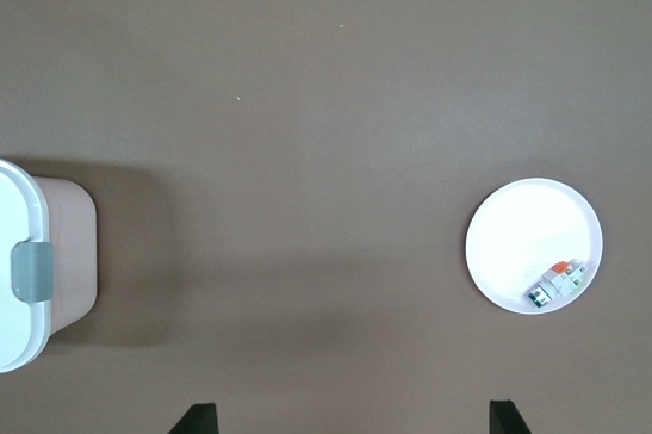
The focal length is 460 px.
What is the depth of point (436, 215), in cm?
63.5
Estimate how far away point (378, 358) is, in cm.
65.9
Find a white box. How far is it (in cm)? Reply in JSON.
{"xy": [14, 210], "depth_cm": 48.0}
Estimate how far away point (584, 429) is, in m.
0.669
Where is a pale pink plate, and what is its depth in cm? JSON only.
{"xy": [513, 235], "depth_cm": 63.1}
